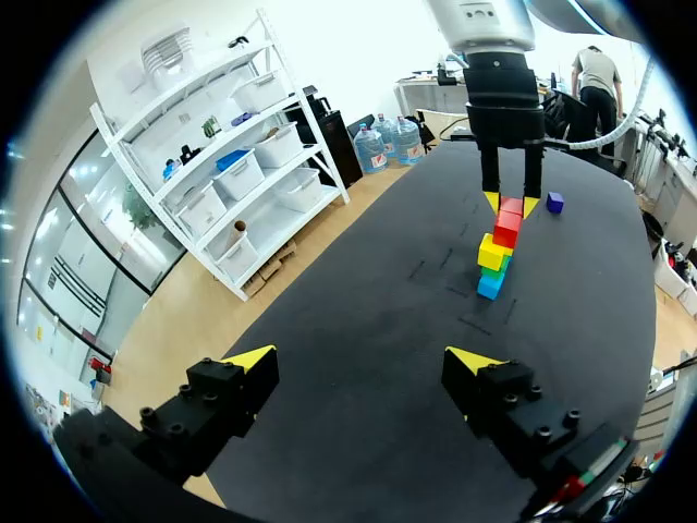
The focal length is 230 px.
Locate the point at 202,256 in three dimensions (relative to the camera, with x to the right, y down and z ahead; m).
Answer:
(-0.929, -0.058, 1.130)

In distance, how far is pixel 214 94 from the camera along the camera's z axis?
1011mm

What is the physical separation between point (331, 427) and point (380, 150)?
1974 millimetres

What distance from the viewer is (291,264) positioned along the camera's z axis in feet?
5.052

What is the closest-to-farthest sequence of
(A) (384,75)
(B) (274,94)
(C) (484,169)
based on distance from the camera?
(C) (484,169)
(B) (274,94)
(A) (384,75)

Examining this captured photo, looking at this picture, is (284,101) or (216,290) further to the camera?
(216,290)

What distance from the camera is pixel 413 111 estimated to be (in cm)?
216.4

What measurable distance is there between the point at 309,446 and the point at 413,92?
115.82 inches

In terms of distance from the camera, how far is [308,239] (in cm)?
164.6

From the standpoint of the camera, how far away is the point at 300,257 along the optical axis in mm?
1554

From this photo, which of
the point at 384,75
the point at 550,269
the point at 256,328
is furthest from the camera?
the point at 384,75

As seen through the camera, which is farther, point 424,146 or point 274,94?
point 424,146

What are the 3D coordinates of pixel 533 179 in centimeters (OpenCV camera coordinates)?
(19.6, -9.8, 18.8)

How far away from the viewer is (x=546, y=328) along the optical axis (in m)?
0.229

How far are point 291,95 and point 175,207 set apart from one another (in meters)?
1.036

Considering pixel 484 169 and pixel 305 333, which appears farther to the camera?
pixel 305 333

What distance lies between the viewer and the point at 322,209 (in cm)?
182.3

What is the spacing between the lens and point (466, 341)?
0.866ft

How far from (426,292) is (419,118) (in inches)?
55.27

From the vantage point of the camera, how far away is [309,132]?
144.3 centimetres

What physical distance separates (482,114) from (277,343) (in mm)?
413

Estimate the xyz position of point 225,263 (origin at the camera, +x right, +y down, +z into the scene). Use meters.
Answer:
(-0.847, -0.020, 1.290)

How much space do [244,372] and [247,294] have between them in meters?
1.573
